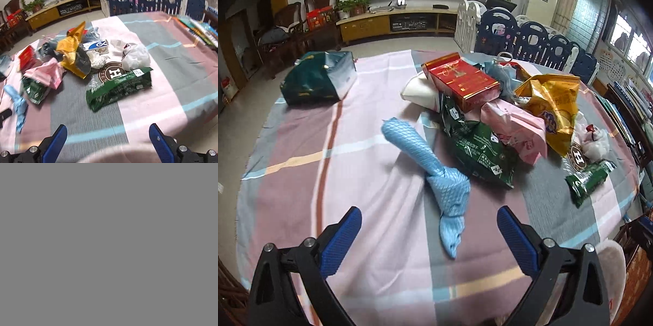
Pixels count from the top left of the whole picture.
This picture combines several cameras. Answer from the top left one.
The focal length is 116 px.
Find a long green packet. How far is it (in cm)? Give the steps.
Position in the image: (119, 89)
Edge pixels: (87, 103), (150, 73)
Size in the image = √((150 − 87)² + (103 − 73)²) = 70 px
Physical size ≈ 14.2 cm
Distance = focal length × physical size ÷ size in the image = 116 × 14.2 ÷ 70 = 23.5 cm
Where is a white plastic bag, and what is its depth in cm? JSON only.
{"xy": [135, 57], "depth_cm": 23.4}
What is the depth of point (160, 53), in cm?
29.7
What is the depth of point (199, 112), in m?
0.198
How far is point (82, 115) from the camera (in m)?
0.229
